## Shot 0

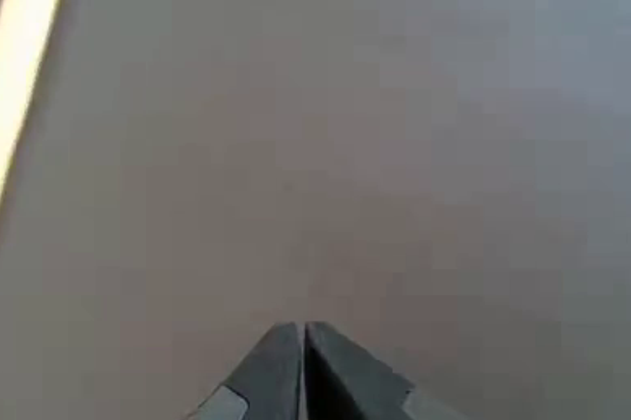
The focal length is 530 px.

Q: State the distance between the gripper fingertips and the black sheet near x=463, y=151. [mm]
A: Roughly 55 mm.
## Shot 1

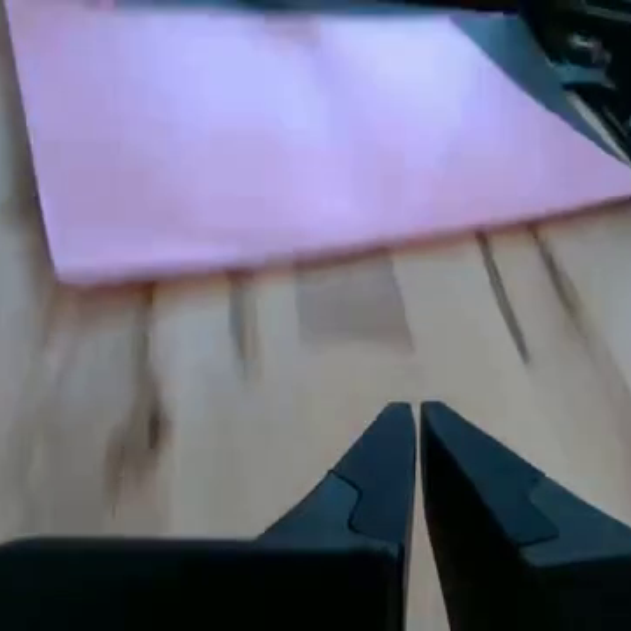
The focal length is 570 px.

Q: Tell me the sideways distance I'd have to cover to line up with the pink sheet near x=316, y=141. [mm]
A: Left: 31 mm.
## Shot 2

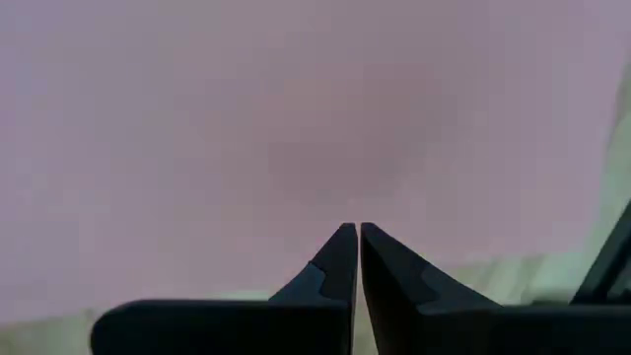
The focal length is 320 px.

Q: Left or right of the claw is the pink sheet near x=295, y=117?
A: Left.
